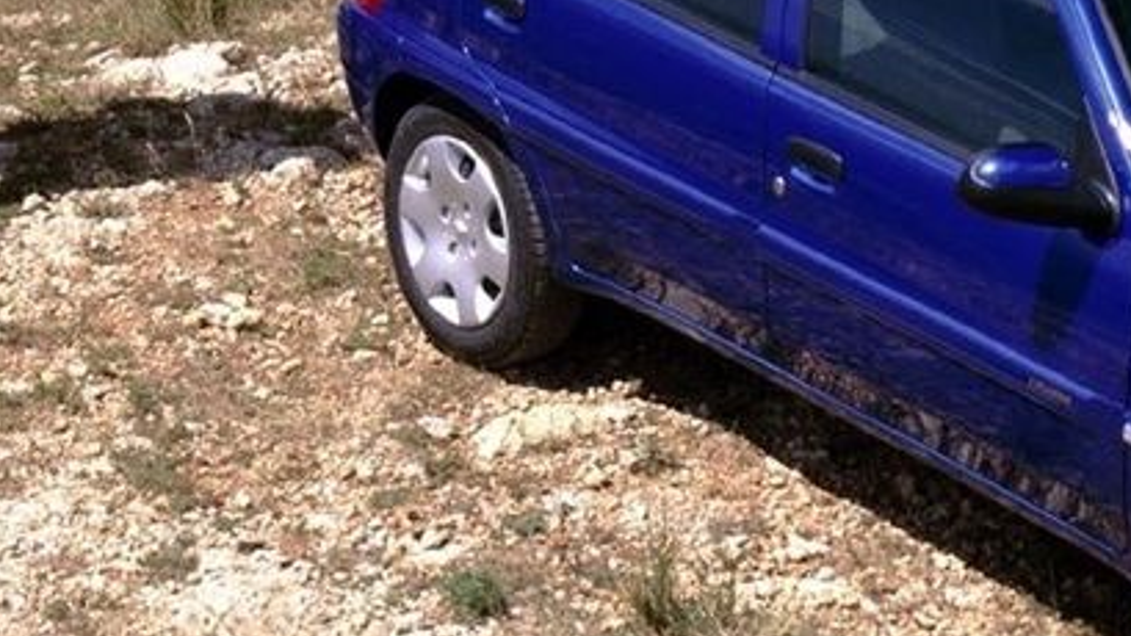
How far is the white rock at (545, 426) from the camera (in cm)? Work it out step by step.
Endpoints: (470, 441), (641, 405)
Physical span ≈ 35.4 cm
Span in the image = √((641 − 470)² + (441 − 405)²) = 175 px
Focal length ≈ 2940 px
Depth = focal length × physical span ÷ span in the image = 2940 × 35.4 ÷ 175 = 594.7 cm
